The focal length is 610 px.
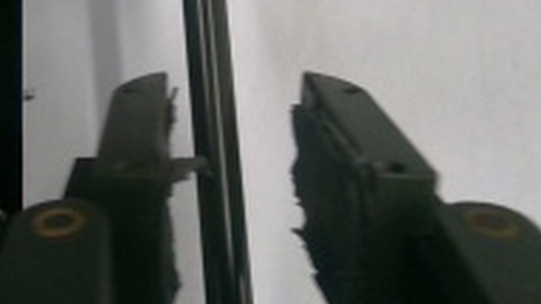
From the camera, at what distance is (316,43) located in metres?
0.18

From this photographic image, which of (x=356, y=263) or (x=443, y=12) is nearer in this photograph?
(x=356, y=263)

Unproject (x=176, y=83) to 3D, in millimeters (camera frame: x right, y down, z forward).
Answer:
(-26, -19, 167)

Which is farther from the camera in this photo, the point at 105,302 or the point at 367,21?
the point at 367,21

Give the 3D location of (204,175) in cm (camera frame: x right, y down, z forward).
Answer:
(-1.1, 0.4, 9.5)

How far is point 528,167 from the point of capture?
18.0cm

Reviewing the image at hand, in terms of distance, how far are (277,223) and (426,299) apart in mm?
90

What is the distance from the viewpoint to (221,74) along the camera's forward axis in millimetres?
96

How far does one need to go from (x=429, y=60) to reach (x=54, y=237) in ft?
0.45

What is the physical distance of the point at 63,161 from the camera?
0.519 feet

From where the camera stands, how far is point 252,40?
17.3 centimetres

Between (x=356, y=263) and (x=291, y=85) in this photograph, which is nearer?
(x=356, y=263)

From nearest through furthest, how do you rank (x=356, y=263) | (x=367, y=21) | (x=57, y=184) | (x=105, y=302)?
(x=105, y=302), (x=356, y=263), (x=57, y=184), (x=367, y=21)

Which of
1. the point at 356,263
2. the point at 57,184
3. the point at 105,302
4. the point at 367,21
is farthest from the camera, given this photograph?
the point at 367,21

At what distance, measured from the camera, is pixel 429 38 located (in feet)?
0.60

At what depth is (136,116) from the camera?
9.2 cm

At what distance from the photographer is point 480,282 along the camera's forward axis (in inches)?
2.62

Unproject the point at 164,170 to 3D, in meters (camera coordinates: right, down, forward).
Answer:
(-0.014, 0.002, 0.081)

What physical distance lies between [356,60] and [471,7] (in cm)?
3.9

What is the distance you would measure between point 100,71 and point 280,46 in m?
0.05

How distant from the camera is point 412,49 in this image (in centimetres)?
18.0
